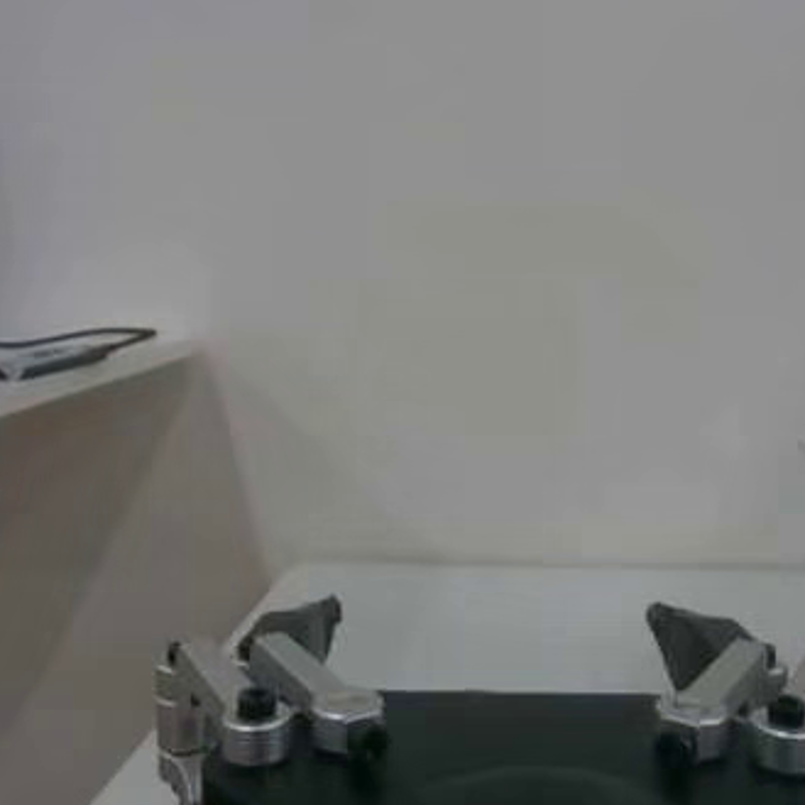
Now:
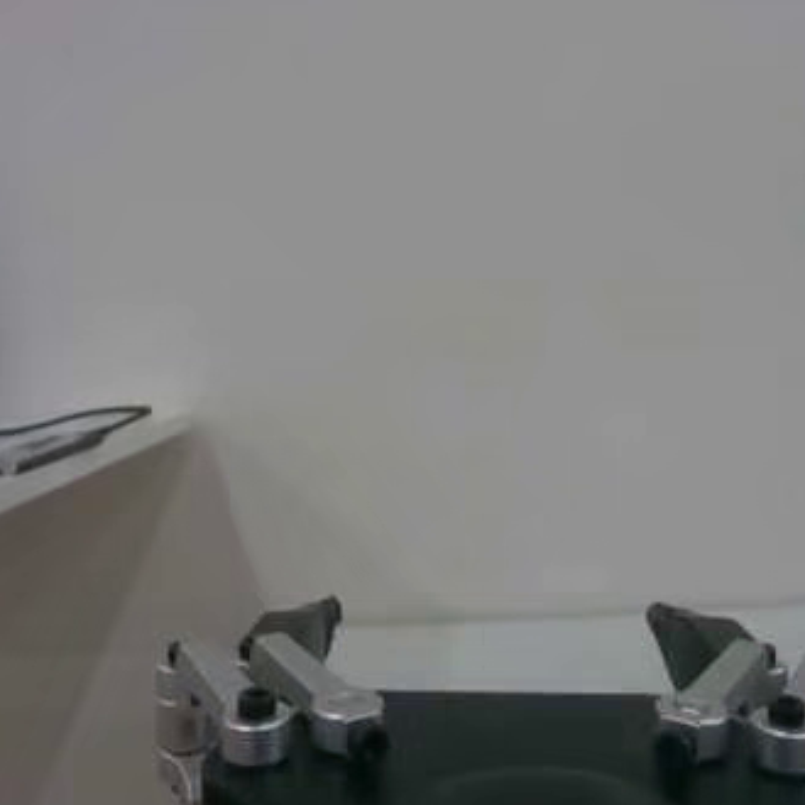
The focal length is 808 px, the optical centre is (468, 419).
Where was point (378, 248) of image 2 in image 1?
[391, 186]
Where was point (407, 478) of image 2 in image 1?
[405, 418]
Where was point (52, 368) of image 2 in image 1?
[61, 285]
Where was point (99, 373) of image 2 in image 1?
[107, 293]
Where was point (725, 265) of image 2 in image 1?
[736, 227]
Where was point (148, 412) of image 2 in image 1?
[153, 334]
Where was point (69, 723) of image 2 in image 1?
[61, 635]
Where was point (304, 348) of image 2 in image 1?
[312, 282]
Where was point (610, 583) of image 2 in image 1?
[598, 535]
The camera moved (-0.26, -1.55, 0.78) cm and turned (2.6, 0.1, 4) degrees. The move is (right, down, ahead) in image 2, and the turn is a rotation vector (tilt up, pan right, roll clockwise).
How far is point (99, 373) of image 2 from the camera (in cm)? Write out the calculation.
Same point in image 1: (107, 293)
Lens distortion: small
Corrected for the turn = (107, 293) rotated by (-2.6, -0.1, -4) degrees = (101, 356)
Disparity in y = 356 − 373 = -17 px
Pixels from centre = 356 − 419 = -63 px
Depth = (focal length × move down − pixels from centre × move ahead) ÷ disparity = (808 × (-1.55) − (-63) × 0.78) ÷ (-17) = (-1252.4 − (-49.14)) ÷ (-17) = -1203.26 ÷ (-17) = 70.8 cm
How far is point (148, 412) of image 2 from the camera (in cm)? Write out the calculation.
Same point in image 1: (153, 334)
Lens distortion: small
Corrected for the turn = (153, 334) rotated by (-2.6, -0.1, -4) degrees = (148, 393)
Disparity in y = 393 − 412 = -19 px
Pixels from centre = 393 − 419 = -26 px
Depth = (focal length × move down − pixels from centre × move ahead) ÷ disparity = (808 × (-1.55) − (-26) × 0.78) ÷ (-19) = (-1252.4 − (-20.28)) ÷ (-19) = -1232.12 ÷ (-19) = 64.8 cm
